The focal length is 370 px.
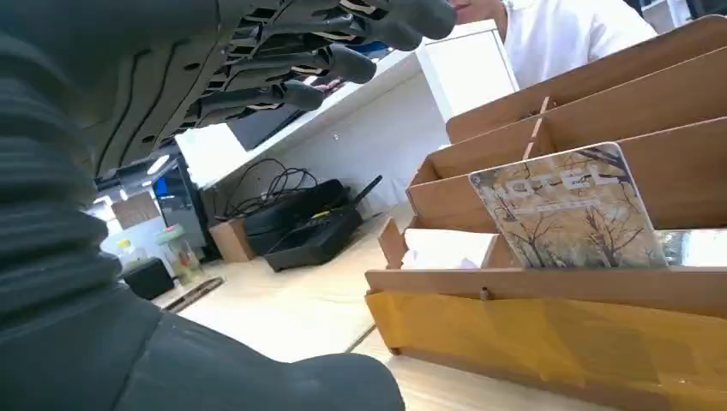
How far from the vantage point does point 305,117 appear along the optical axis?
673 mm

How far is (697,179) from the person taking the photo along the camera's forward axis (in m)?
0.17

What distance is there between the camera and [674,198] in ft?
0.59

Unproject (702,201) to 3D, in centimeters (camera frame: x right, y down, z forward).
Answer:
(16.1, -0.3, 17.3)

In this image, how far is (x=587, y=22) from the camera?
75.2 centimetres

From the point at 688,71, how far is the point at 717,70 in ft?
0.04

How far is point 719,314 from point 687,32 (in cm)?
17.0

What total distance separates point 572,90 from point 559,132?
35 millimetres

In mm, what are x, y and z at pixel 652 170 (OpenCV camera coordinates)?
(143, -18, 181)

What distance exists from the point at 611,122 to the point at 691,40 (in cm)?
5.5

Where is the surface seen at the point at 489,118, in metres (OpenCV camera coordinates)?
(0.105, -0.074, 0.306)

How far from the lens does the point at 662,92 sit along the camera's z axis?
0.20m

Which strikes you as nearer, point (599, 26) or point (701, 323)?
point (701, 323)

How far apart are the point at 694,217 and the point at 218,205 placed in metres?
1.13

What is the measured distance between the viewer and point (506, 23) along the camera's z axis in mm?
840

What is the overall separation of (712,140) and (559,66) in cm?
75.7

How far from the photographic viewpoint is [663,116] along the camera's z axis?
209mm

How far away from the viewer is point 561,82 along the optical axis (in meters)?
0.26

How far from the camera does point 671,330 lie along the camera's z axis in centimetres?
13.3
